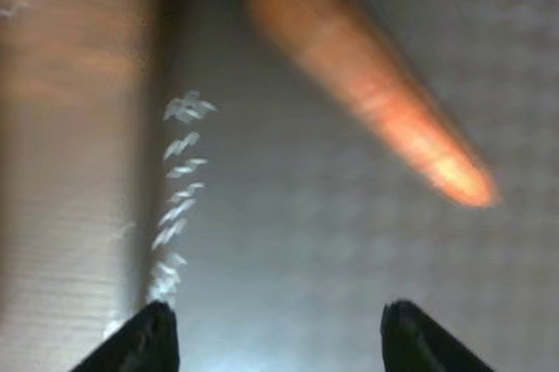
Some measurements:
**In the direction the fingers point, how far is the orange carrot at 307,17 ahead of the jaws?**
12.0 centimeters

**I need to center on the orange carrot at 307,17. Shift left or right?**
right

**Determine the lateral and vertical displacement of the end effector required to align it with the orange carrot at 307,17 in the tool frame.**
right: 1.3 centimeters, then up: 3.7 centimeters

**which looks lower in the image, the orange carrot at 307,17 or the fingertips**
the fingertips

